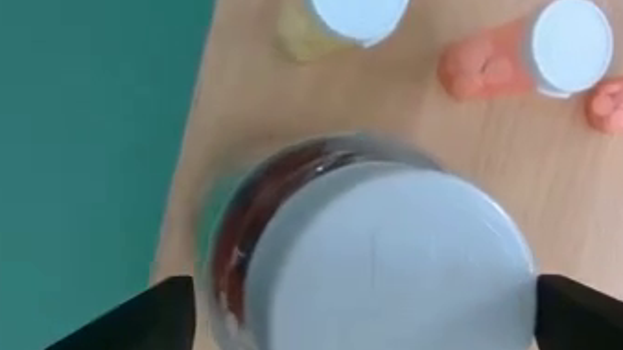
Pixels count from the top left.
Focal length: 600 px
Range to point (x=310, y=238)? A rough figure will do. 9 cm
Range to point (x=371, y=37)? A rough figure will do. 15 cm
Range to the white-lidded jar at (x=373, y=304)? A rough figure will do. 9 cm
Range to point (x=450, y=199)? A rough figure will do. 10 cm
Range to point (x=174, y=41)? A rough figure will do. 24 cm
Range to point (x=257, y=315)? A rough figure will do. 9 cm
Point (x=465, y=264) is it farther from camera than point (x=308, y=58)? Reply YES or NO. NO
